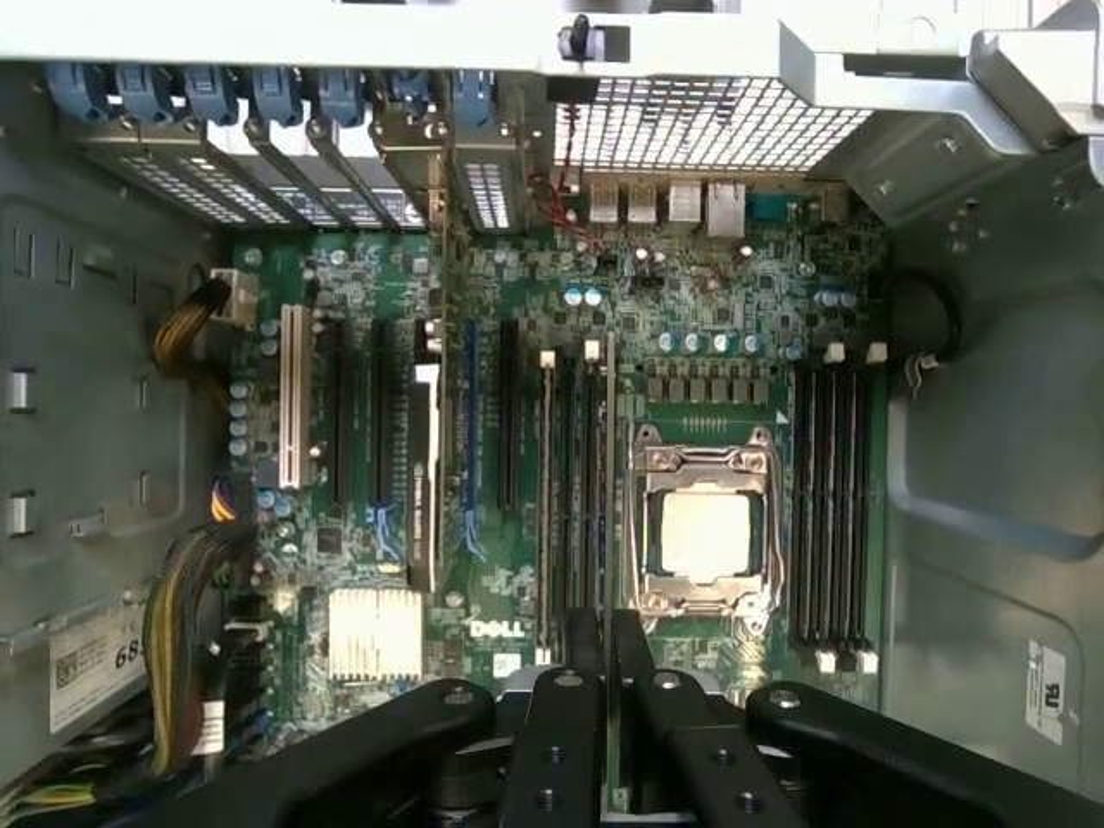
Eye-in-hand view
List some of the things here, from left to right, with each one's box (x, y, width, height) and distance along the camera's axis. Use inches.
1. blue plastic latch: [47, 62, 63, 60]; 8.0 in
2. blue plastic latch: [116, 64, 60, 62]; 8.1 in
3. blue plastic latch: [185, 66, 55, 60]; 8.1 in
4. green computer motherboard: [231, 197, 654, 552]; 10.3 in
5. blue plastic latch: [252, 67, 52, 61]; 8.1 in
6. white PCI slot: [278, 305, 34, 185]; 12.4 in
7. blue plastic latch: [317, 69, 49, 59]; 8.1 in
8. black RAM slot: [326, 321, 31, 184]; 12.7 in
9. black RAM slot: [369, 319, 24, 186]; 12.8 in
10. blue plastic latch: [388, 69, 43, 48]; 8.4 in
11. blue plastic latch: [452, 71, 43, 57]; 8.1 in
12. black RAM slot: [499, 319, 24, 190]; 12.9 in
13. black RAM slot: [538, 355, 28, 295]; 13.0 in
14. black RAM slot: [554, 359, 26, 246]; 13.0 in
15. black RAM slot: [573, 362, 31, 245]; 13.0 in
16. black RAM slot: [790, 366, 22, 277]; 13.1 in
17. black RAM slot: [811, 373, 22, 269]; 13.1 in
18. black RAM slot: [830, 369, 26, 274]; 13.1 in
19. black RAM slot: [849, 371, 22, 274]; 13.1 in

